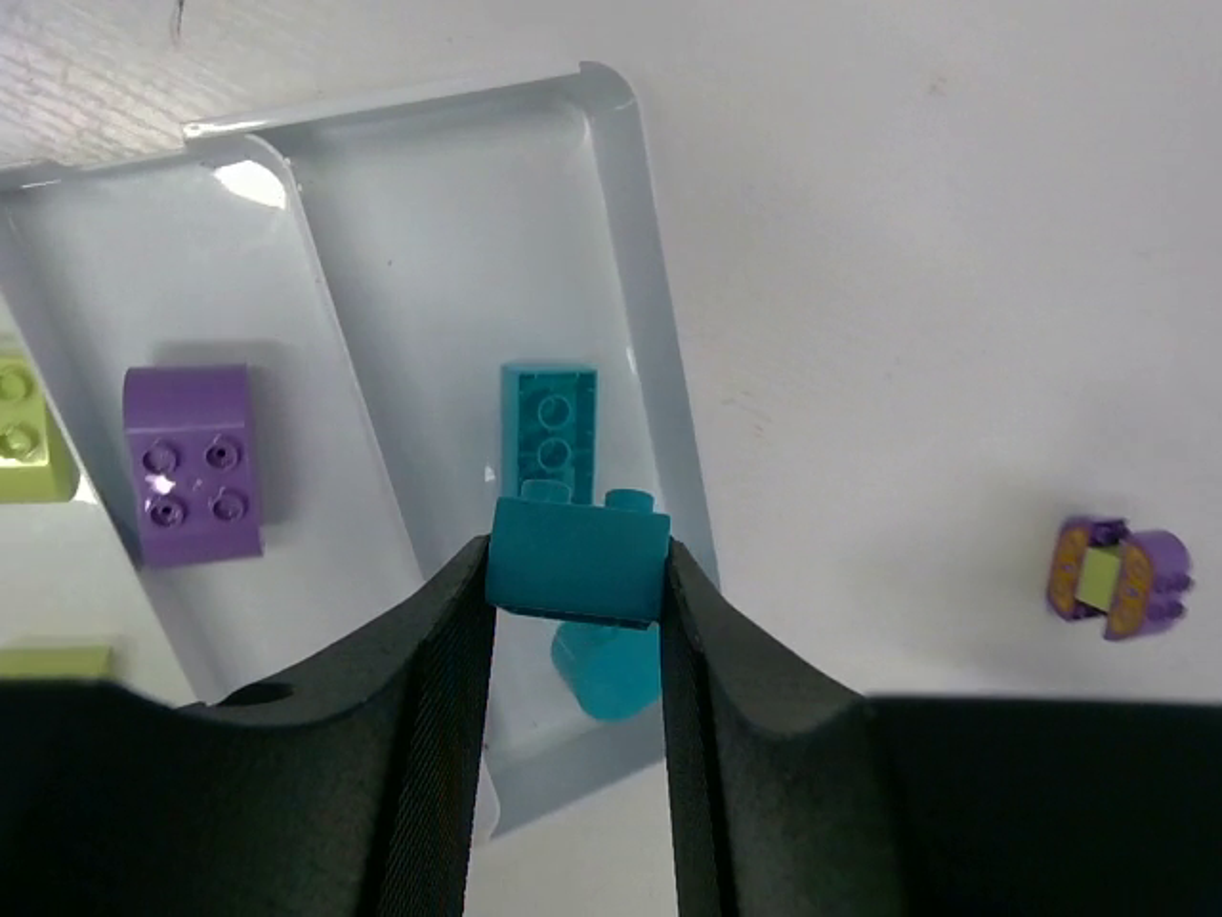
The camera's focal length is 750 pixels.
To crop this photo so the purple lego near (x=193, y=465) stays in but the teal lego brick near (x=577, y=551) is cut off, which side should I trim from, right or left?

right

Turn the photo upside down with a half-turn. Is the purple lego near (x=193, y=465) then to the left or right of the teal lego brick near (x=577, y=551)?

right

